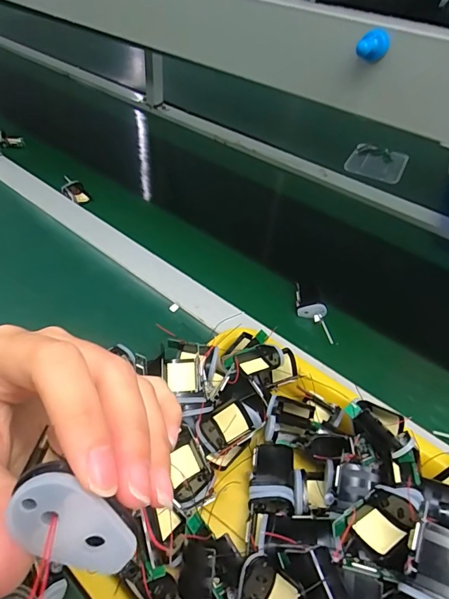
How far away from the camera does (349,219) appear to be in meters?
0.78

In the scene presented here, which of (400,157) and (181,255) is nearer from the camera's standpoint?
(181,255)

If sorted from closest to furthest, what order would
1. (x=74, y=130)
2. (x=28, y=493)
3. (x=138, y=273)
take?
(x=28, y=493) → (x=138, y=273) → (x=74, y=130)

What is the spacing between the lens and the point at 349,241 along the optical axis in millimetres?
757

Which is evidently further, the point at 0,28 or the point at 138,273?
the point at 0,28

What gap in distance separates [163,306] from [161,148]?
655mm

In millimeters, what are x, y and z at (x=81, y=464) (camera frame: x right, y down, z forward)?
(-37, 42, 102)

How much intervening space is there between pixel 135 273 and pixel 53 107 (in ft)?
3.67

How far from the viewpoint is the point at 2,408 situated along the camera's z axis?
0.14 m

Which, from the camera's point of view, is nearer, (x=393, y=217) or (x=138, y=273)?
(x=138, y=273)

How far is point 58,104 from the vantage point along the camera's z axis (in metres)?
1.33

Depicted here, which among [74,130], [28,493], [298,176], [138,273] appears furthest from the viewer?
[74,130]

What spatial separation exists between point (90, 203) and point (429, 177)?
26.51 inches

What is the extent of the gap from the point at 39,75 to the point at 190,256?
1072 millimetres

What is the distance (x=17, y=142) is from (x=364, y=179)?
27.00 inches

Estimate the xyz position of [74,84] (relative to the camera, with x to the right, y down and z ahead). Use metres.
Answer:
(-0.450, -0.646, 1.198)

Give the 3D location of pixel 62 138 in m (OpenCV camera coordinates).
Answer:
(-0.580, -0.578, 1.432)

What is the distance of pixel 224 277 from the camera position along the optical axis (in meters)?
0.58

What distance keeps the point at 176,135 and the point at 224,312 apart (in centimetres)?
64.5

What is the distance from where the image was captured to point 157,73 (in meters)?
0.93

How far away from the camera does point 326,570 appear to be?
23.7cm

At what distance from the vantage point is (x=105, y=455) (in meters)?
0.11

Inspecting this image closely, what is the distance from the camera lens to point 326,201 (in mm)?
803
